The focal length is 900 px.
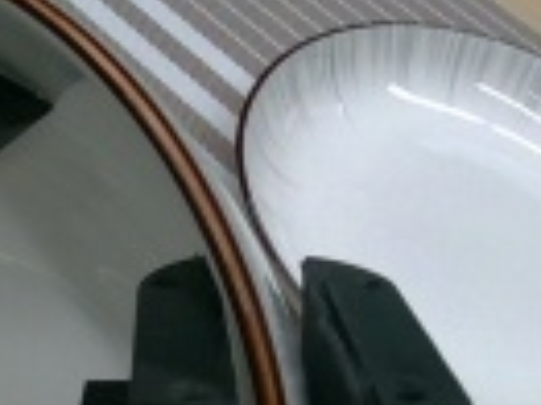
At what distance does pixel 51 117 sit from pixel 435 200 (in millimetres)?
247

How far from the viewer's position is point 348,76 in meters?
0.346

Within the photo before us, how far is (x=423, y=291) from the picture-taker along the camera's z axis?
302mm

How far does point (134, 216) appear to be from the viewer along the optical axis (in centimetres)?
11.3

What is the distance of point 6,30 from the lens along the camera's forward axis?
95 mm

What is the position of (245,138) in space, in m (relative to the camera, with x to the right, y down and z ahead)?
(-0.009, -0.020, 0.287)

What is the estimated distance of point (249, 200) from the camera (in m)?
0.268

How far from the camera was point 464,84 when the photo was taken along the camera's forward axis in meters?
0.367

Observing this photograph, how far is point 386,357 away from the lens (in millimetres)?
79

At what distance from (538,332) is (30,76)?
0.803 feet

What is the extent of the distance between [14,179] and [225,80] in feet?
0.789

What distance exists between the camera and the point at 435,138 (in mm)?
356

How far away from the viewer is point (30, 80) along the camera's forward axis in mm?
96

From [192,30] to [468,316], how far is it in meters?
0.159

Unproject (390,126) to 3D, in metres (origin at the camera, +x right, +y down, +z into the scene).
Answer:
(0.044, -0.028, 0.351)

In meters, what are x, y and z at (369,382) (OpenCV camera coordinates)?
(0.008, 0.015, 0.075)
